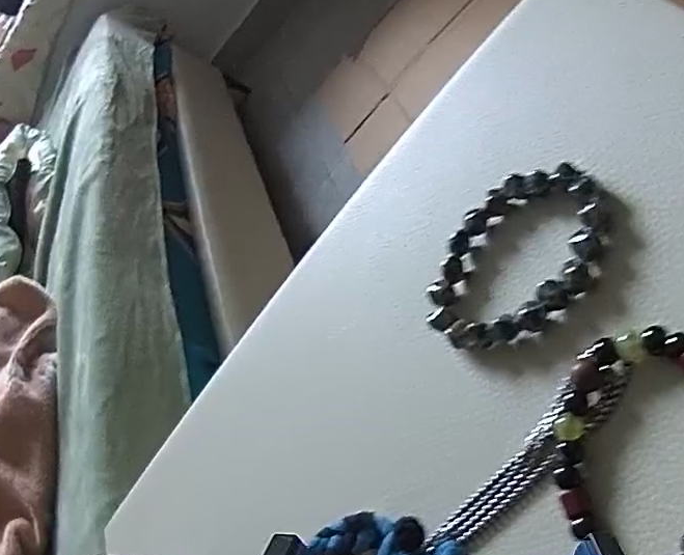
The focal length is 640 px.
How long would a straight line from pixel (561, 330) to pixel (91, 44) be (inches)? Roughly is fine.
56 in

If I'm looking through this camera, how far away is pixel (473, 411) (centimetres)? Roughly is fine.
20 cm

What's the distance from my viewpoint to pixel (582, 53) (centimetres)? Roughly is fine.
21 cm

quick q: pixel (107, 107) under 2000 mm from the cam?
yep

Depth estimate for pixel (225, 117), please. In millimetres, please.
1313 mm

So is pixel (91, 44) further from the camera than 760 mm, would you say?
yep

